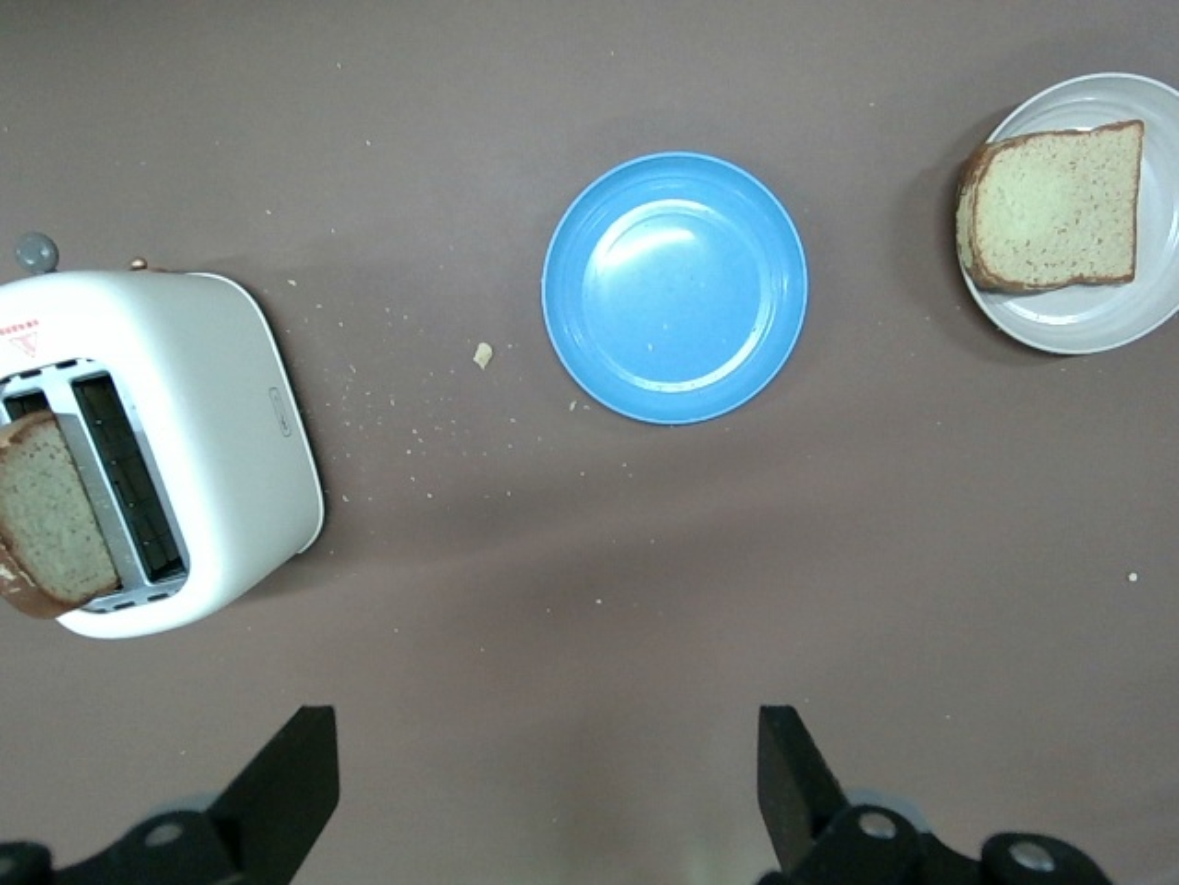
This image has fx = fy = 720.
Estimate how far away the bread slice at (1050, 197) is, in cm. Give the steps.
True span ≈ 10.8 cm
Edges: (1045, 134), (1059, 286)
Span in pixels = √((1059 − 1045)² + (286 − 134)²) = 153 px
Distance from the camera = focal length × true span / span in pixels = 720 × 10.8 / 153 = 50.8 cm
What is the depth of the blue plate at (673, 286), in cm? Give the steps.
True span ≈ 19.9 cm
Edges: (674, 153), (674, 423)
Span in pixels = 423 − 153 = 270 px
Distance from the camera = focal length × true span / span in pixels = 720 × 19.9 / 270 = 53.1 cm
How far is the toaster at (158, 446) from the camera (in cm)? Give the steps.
True span ≈ 21.1 cm
Edges: (107, 271), (208, 612)
Span in pixels = √((208 − 107)² + (612 − 271)²) = 356 px
Distance from the camera = focal length × true span / span in pixels = 720 × 21.1 / 356 = 42.7 cm
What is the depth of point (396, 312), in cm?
56.0
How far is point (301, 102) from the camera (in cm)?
53.0
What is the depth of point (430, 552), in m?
0.599
